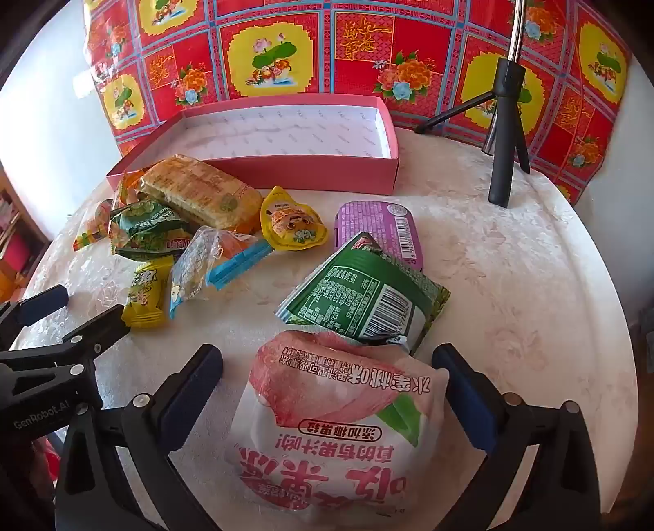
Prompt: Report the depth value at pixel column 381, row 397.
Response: It's about 7.3cm away.

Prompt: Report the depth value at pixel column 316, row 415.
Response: It's about 7.1cm away.

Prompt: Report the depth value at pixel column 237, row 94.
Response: It's about 26.0cm away.

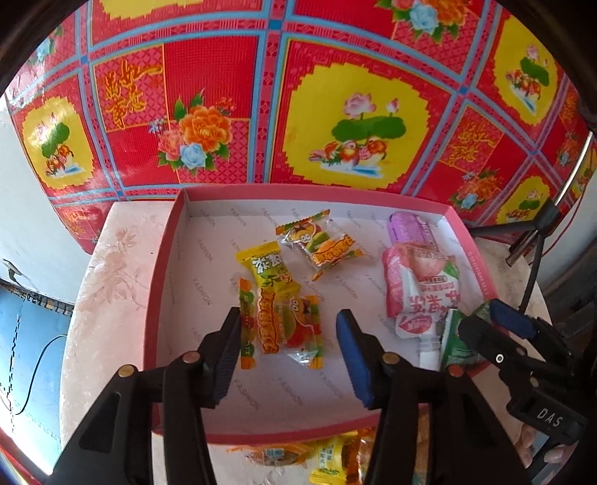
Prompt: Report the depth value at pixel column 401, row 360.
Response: It's about 7.0cm away.

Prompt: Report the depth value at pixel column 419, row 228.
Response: It's about 19.5cm away.

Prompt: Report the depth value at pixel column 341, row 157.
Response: It's about 17.0cm away.

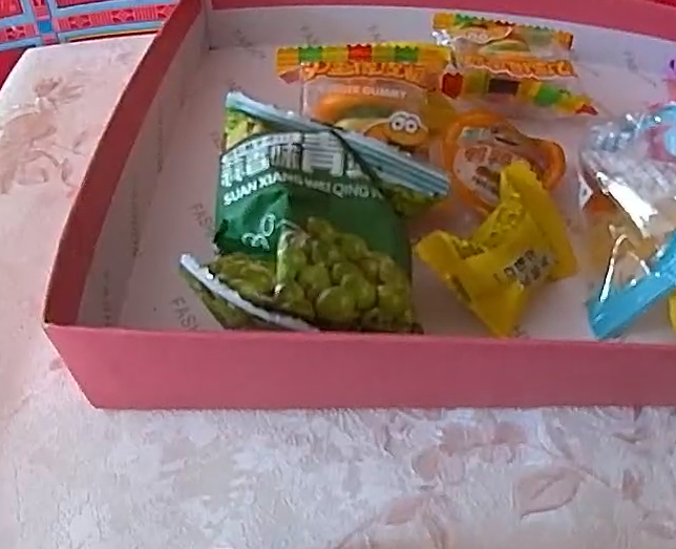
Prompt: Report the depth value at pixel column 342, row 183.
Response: It's about 13.7cm away.

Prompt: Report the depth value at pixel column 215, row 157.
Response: It's about 19.7cm away.

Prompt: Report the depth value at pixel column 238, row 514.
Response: It's about 12.5cm away.

